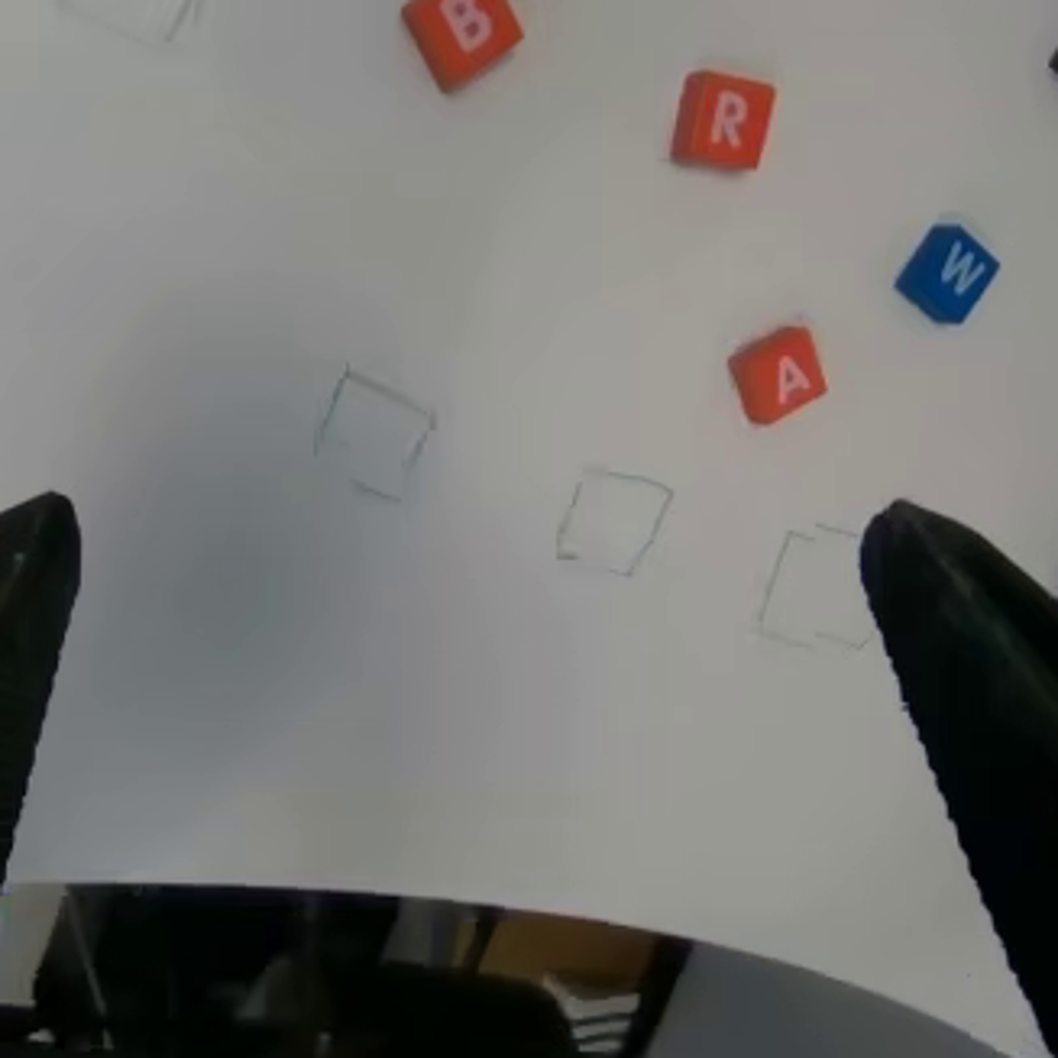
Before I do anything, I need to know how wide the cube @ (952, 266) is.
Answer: roughly 3.5 cm
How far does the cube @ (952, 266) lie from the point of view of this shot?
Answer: roughly 42.5 cm
